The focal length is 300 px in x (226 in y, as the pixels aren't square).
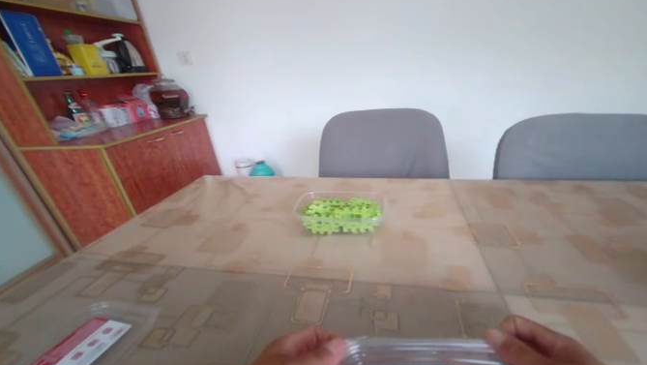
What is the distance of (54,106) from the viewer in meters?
1.396

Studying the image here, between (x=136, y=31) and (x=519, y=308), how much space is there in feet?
6.959

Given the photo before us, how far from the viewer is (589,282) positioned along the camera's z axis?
0.385 m

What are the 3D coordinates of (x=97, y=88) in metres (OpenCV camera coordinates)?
(-1.206, -0.670, 1.599)

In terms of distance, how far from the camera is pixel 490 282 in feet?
1.318

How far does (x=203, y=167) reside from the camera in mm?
1891

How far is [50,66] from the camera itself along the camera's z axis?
1.226m

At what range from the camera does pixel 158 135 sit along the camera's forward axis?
5.012 ft

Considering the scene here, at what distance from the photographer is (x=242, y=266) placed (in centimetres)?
47.3

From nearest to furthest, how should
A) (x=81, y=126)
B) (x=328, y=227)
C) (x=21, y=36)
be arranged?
1. (x=328, y=227)
2. (x=21, y=36)
3. (x=81, y=126)

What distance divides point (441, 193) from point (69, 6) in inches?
73.20

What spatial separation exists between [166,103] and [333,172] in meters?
1.313

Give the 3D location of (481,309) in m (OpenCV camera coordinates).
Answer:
(0.182, 0.191, 0.363)

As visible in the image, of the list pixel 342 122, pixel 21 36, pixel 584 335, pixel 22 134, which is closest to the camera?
pixel 584 335

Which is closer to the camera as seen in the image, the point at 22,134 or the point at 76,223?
the point at 22,134

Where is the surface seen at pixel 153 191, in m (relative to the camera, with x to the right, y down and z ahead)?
(-0.841, 0.052, 1.548)

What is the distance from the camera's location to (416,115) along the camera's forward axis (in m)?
0.966

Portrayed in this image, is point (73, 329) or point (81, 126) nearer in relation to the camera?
point (73, 329)

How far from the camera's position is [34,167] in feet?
4.496

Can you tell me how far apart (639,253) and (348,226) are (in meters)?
0.410

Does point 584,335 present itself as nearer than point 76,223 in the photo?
Yes

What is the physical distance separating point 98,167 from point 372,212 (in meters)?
1.262

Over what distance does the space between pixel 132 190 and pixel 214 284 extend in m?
1.215
